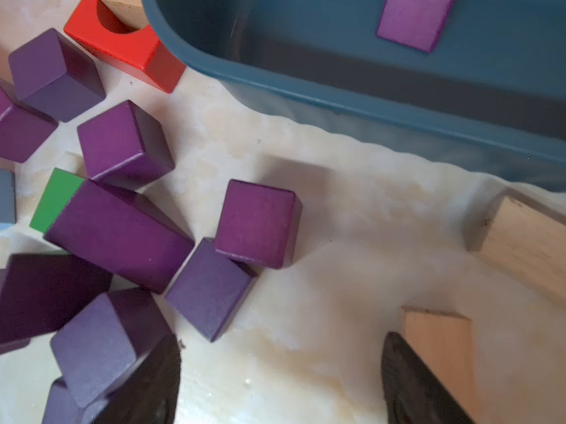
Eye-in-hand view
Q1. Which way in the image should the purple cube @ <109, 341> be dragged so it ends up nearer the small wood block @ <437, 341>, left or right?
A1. right

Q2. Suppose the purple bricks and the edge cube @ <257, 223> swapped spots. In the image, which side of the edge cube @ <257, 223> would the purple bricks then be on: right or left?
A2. right

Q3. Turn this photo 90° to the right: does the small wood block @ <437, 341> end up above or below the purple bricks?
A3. below

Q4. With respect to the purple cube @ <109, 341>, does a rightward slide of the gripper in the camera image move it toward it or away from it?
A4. away from it

